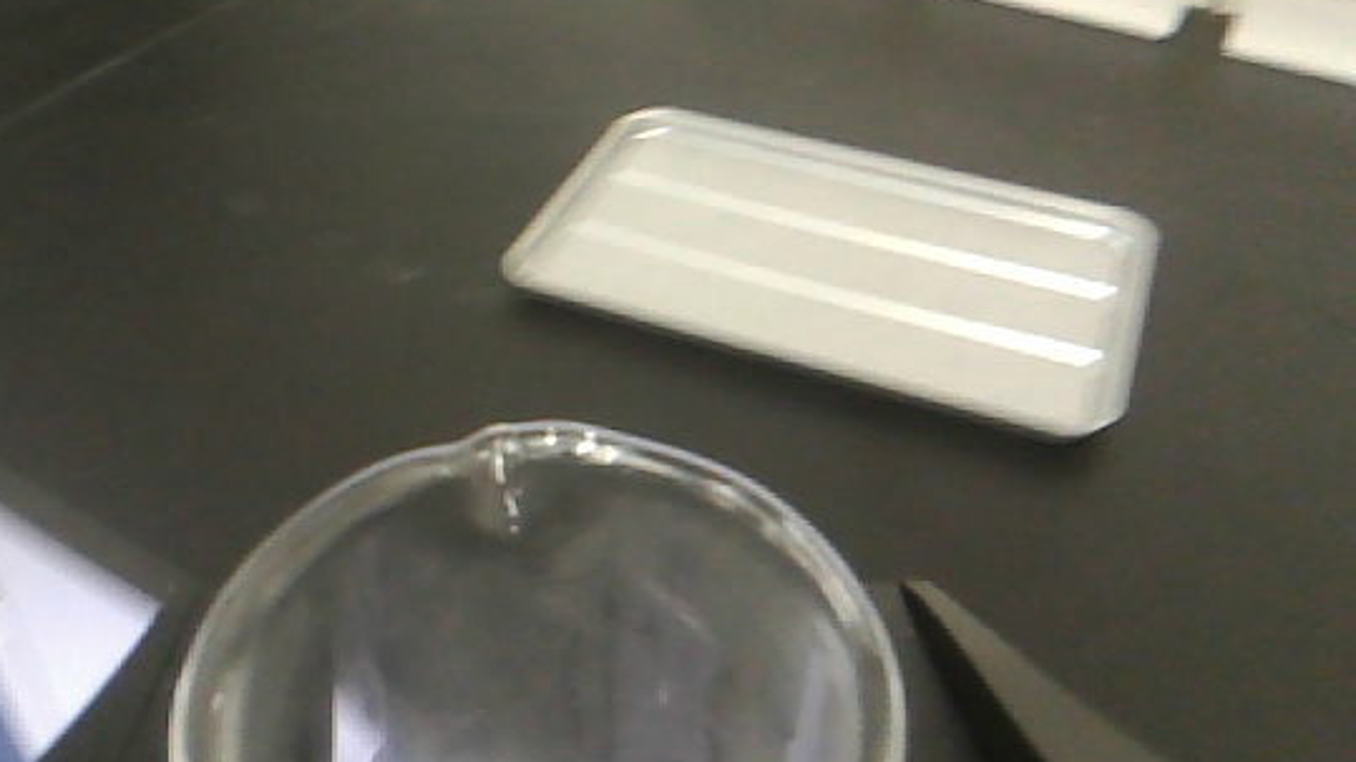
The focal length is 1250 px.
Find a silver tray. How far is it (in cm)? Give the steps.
Position in the image: (967, 292)
Edge pixels: (553, 201), (1139, 334)
Size in the image = √((1139 - 553)² + (334 - 201)²) = 601 px
Physical size ≈ 24.4 cm
Distance = focal length × physical size / size in the image = 1250 × 24.4 / 601 = 50.7 cm
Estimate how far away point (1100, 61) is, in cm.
66.2
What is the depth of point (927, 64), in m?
0.66
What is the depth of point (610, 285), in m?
0.52
